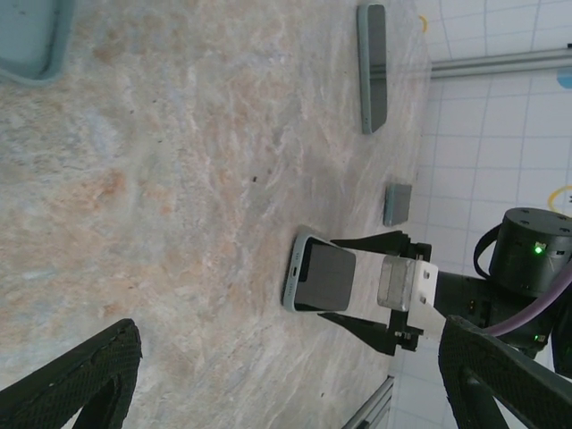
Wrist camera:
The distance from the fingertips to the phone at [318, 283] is 27.2 cm.
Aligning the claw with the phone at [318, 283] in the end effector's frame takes 3.2 cm to the right and 15.6 cm down.
